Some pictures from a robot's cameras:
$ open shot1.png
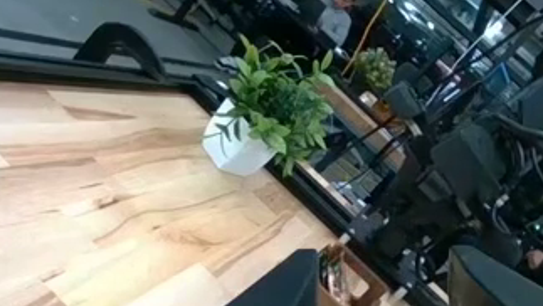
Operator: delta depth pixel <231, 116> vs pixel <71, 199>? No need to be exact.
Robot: 0.22 m
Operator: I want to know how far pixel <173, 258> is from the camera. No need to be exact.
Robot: 0.45 m
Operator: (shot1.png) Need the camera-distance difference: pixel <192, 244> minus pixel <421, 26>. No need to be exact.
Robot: -3.23 m
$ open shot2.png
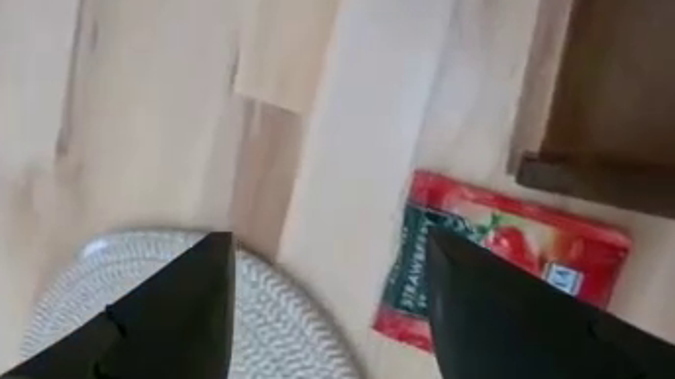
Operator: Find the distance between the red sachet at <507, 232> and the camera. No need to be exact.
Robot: 0.23 m
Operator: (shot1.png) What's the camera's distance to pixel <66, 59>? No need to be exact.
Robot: 0.58 m
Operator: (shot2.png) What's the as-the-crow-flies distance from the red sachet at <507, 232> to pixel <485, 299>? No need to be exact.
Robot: 0.15 m
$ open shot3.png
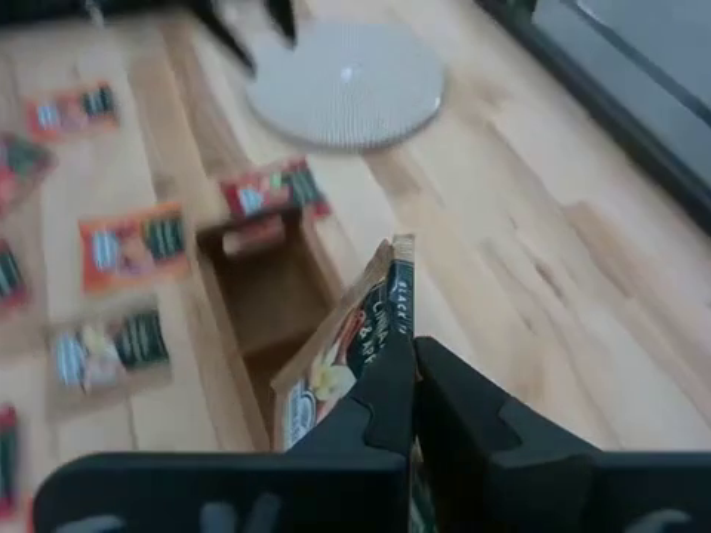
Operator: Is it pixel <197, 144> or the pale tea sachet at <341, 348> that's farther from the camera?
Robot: pixel <197, 144>
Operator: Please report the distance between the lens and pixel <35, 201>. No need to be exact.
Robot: 0.39 m
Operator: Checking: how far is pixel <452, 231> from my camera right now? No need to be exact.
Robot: 0.38 m
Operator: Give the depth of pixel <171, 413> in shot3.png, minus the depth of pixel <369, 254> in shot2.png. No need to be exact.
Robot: 0.05 m
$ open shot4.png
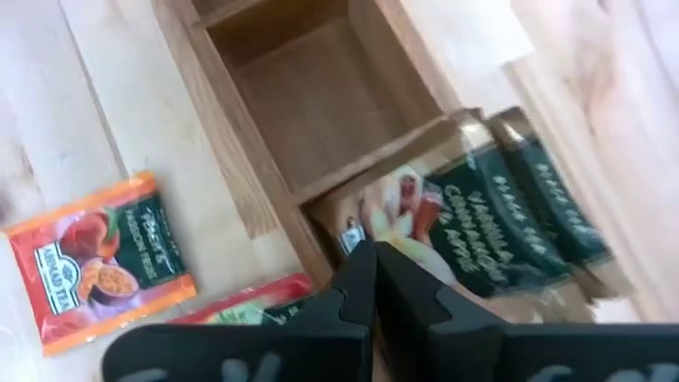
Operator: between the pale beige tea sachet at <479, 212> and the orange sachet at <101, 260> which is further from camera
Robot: the orange sachet
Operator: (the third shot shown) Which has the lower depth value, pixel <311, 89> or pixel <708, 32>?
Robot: pixel <311, 89>
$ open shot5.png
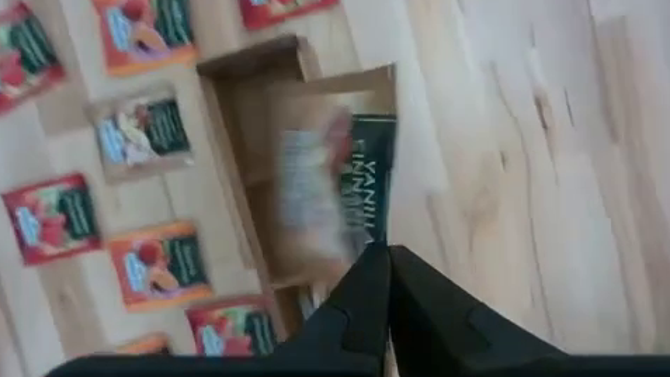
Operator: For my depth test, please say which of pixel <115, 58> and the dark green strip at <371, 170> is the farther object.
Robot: pixel <115, 58>
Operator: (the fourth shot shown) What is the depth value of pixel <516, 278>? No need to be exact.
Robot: 0.10 m
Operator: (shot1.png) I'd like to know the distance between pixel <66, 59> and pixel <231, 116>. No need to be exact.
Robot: 0.18 m
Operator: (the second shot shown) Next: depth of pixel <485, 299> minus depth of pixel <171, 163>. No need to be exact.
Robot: -0.20 m
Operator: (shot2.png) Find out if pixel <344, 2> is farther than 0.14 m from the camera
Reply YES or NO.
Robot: YES
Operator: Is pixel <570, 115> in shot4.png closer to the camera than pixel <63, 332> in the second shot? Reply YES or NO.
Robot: YES
